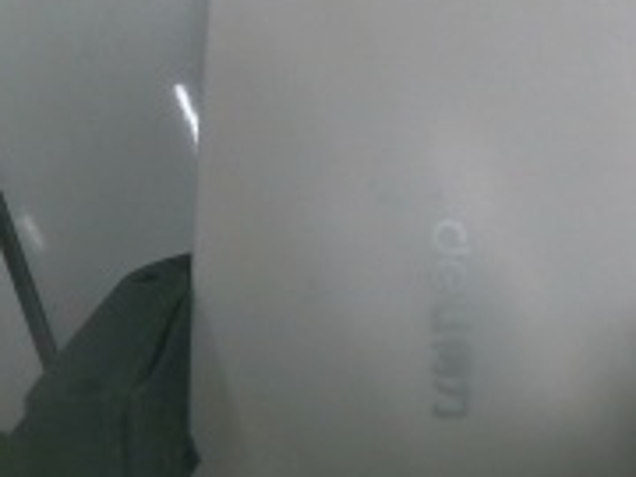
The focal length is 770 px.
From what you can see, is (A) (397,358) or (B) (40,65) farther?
(B) (40,65)

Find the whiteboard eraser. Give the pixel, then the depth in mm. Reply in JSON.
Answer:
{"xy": [439, 192], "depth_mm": 89}

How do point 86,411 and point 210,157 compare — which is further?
point 210,157

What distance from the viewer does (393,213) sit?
0.088 meters

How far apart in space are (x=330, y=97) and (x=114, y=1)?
0.057 meters

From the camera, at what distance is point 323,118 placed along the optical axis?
92mm

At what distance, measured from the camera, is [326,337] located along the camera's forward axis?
0.087m

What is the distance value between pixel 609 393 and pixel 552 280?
14 millimetres

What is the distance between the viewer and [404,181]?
0.089m

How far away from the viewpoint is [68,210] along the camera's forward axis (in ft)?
0.410

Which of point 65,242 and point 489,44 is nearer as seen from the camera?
point 489,44

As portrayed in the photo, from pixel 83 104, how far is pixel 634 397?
95 mm

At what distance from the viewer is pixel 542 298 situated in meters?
0.085

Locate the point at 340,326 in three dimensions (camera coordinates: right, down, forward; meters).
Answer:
(0.003, 0.010, 0.087)

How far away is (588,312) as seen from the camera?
8.5cm

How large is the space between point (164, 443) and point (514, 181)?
0.158ft

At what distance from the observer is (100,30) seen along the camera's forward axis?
130 millimetres

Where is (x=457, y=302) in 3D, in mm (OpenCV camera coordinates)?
(16, 7, 86)
